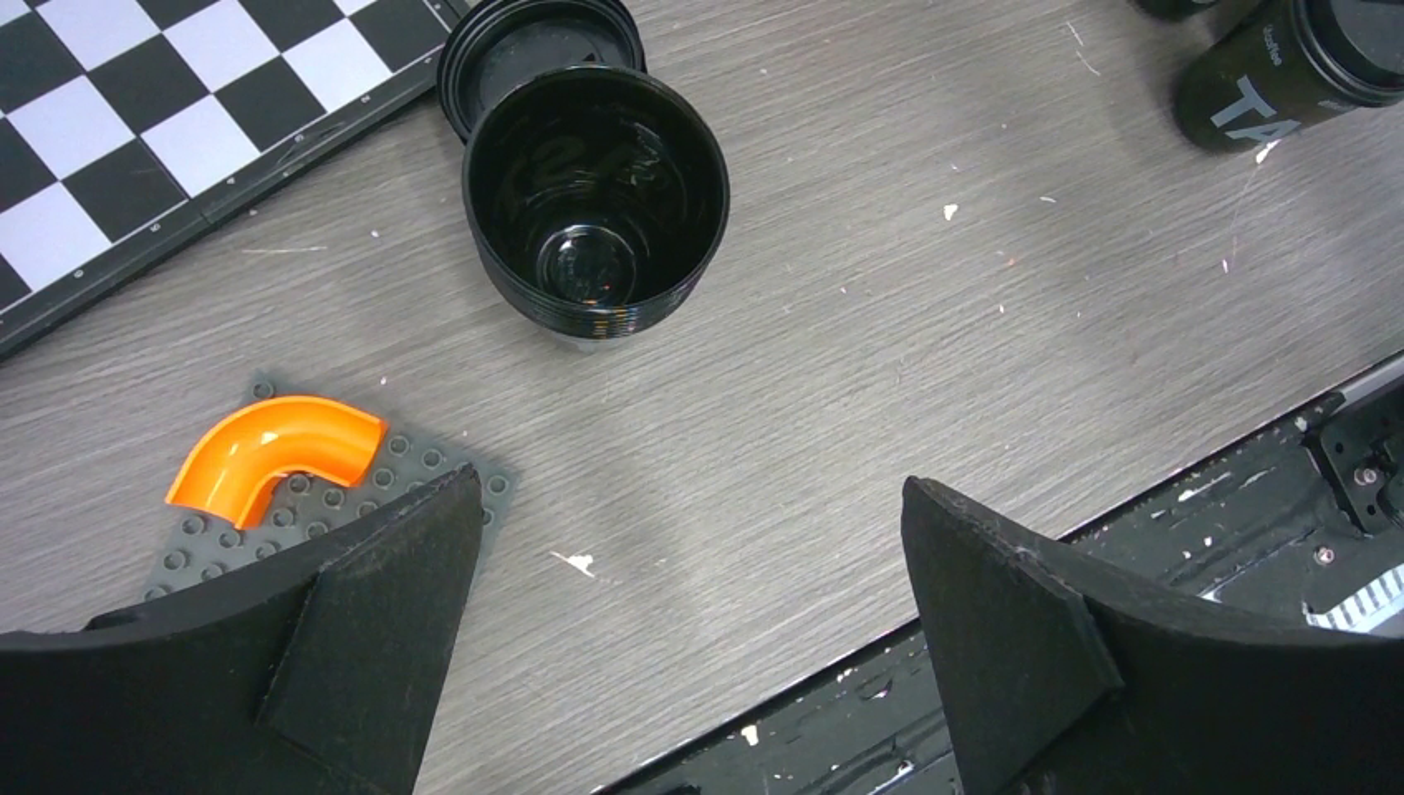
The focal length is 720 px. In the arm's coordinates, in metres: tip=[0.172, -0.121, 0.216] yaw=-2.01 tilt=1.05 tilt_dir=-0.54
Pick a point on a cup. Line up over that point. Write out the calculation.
Cup: pixel (1303, 65)
Where the gripper would land: (618, 507)
Offset right in the image ≈ 0.333 m
Offset up in the image ≈ 0.220 m
Image right, in the arm's axes = (cos(yaw), sin(yaw)) = (cos(-2.01), sin(-2.01)) = (-0.425, -0.905)
Image up, in the arm's axes = (-sin(yaw), cos(yaw)) = (0.905, -0.425)
Move = offset right * image right + offset up * image up = 0.333 * (-0.425, -0.905) + 0.220 * (0.905, -0.425) = (0.058, -0.395) m
New position = tip + move = (0.172, -0.121) + (0.058, -0.395) = (0.230, -0.516) m
Distance to move = sqrt(0.058^2 + (-0.395)^2) = 0.399 m
Lined up already (within 0.02 m)? 0.399 >= 0.02, so no
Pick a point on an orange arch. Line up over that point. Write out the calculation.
Orange arch: pixel (300, 431)
Where the gripper would land: (618, 507)
Offset right in the image ≈ -0.138 m
Offset up in the image ≈ 0.031 m
Image right, in the arm's axes = (cos(yaw), sin(yaw)) = (cos(-2.01), sin(-2.01)) = (-0.425, -0.905)
Image up, in the arm's axes = (-sin(yaw), cos(yaw)) = (0.905, -0.425)
Move = offset right * image right + offset up * image up = -0.138 * (-0.425, -0.905) + 0.031 * (0.905, -0.425) = (0.087, 0.112) m
New position = tip + move = (0.172, -0.121) + (0.087, 0.112) = (0.259, -0.009) m
Distance to move = sqrt(0.087^2 + 0.112^2) = 0.142 m
Lined up already (within 0.02 m)? 0.142 >= 0.02, so no
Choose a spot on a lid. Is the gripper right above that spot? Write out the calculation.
Lid: pixel (519, 37)
Where the gripper would land: (618, 507)
Offset right in the image ≈ -0.054 m
Offset up in the image ≈ 0.214 m
Image right, in the arm's axes = (cos(yaw), sin(yaw)) = (cos(-2.01), sin(-2.01)) = (-0.425, -0.905)
Image up, in the arm's axes = (-sin(yaw), cos(yaw)) = (0.905, -0.425)
Move = offset right * image right + offset up * image up = -0.054 * (-0.425, -0.905) + 0.214 * (0.905, -0.425) = (0.217, -0.042) m
New position = tip + move = (0.172, -0.121) + (0.217, -0.042) = (0.389, -0.163) m
Distance to move = sqrt(0.217^2 + (-0.042)^2) = 0.221 m
Lined up (within 0.02 m)? 0.221 >= 0.02, so no
